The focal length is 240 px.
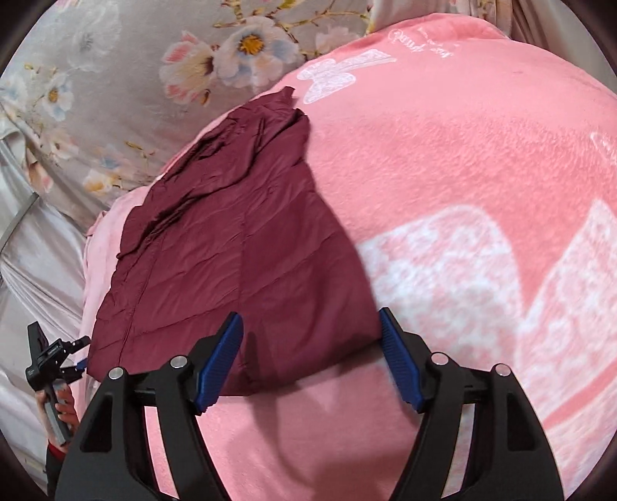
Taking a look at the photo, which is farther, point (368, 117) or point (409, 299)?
point (368, 117)

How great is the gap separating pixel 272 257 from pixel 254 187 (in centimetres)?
10.8

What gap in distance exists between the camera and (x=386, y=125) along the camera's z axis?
0.21 metres

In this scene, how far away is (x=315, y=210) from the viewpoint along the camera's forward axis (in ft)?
0.57

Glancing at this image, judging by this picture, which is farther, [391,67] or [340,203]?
[391,67]

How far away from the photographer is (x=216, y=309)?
0.545 ft

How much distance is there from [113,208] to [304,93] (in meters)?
0.76

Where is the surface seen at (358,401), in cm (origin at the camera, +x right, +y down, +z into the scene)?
(2.5, 7.5, 9.9)

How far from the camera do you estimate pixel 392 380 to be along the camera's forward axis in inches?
3.82

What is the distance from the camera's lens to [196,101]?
20.08 inches

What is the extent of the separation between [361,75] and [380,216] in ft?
1.12

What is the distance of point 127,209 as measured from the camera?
1.989 feet

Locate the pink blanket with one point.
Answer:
[462,174]

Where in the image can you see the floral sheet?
[115,77]

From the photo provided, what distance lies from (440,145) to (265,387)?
217mm

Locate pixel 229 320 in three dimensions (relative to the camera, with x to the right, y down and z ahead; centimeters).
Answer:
(-3.8, 3.4, 10.8)

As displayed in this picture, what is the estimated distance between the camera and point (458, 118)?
0.548 feet

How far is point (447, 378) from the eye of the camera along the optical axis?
60 millimetres
